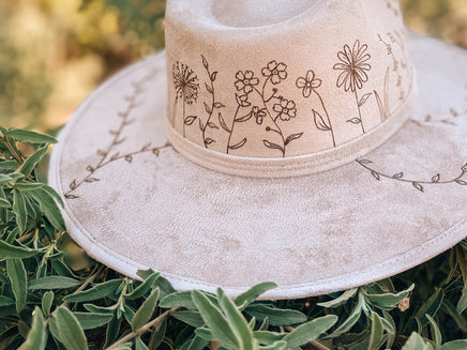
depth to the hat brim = 0.54m.
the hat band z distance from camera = 0.56m.
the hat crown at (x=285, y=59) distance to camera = 0.54m.
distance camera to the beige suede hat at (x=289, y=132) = 0.56m.
